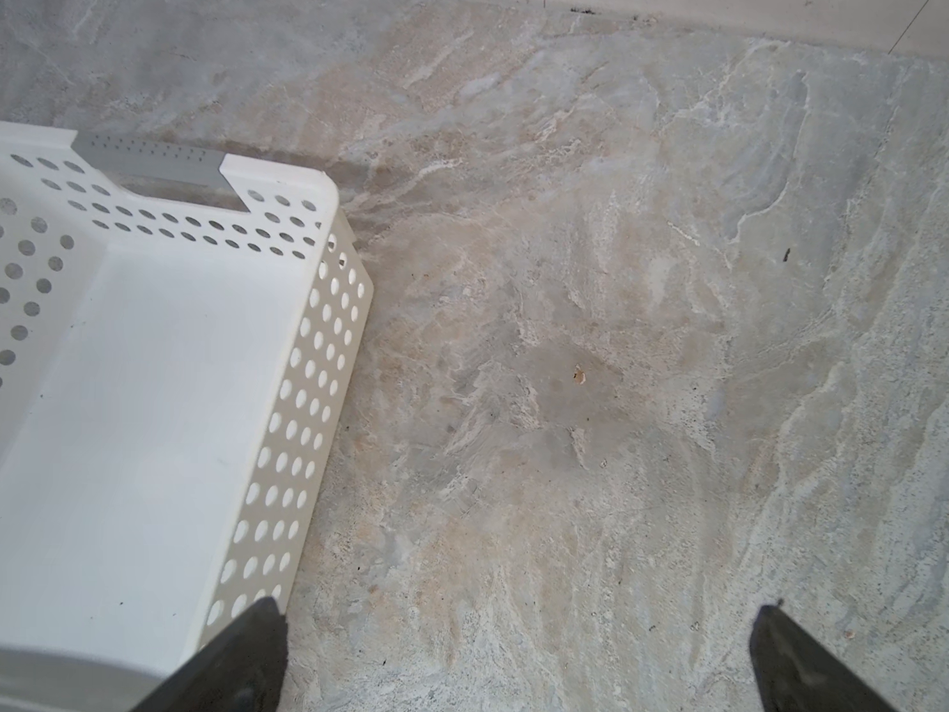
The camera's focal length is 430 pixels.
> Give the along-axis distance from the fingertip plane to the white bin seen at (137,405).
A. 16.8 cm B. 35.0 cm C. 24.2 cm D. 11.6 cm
A
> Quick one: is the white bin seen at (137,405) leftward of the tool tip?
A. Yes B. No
A
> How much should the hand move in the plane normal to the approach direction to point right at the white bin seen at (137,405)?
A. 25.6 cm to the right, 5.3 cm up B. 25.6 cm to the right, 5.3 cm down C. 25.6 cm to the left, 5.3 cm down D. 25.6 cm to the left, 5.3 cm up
C
